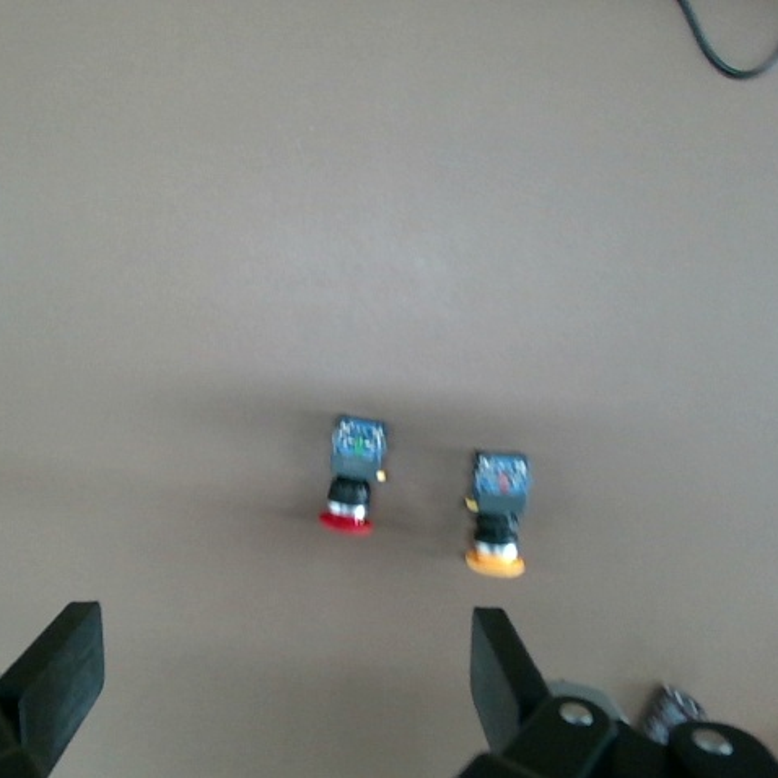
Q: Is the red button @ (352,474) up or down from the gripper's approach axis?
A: down
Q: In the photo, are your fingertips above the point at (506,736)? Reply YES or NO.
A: YES
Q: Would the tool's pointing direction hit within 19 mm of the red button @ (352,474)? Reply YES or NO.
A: NO
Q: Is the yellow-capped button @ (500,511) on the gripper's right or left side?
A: right
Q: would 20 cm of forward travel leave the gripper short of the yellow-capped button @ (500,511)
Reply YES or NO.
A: YES
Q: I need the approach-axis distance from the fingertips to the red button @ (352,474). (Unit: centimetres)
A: 25.8 cm
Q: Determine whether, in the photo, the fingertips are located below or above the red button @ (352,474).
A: below
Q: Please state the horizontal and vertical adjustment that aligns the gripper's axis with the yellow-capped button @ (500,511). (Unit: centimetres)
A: right by 12.3 cm, down by 4.8 cm
